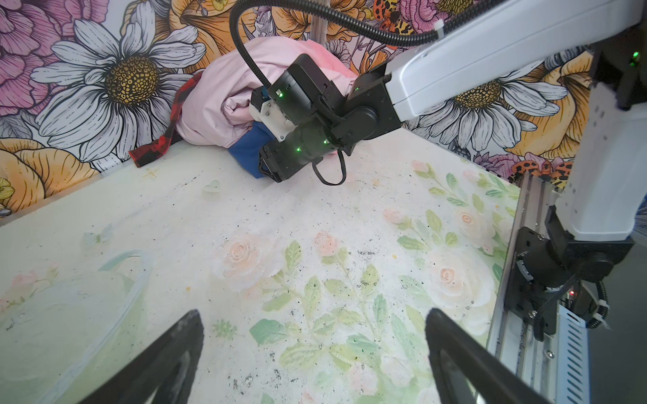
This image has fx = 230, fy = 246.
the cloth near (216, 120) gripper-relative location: 18.7 cm to the left / 1.2 cm up / 39.8 cm forward
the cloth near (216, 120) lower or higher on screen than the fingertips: higher
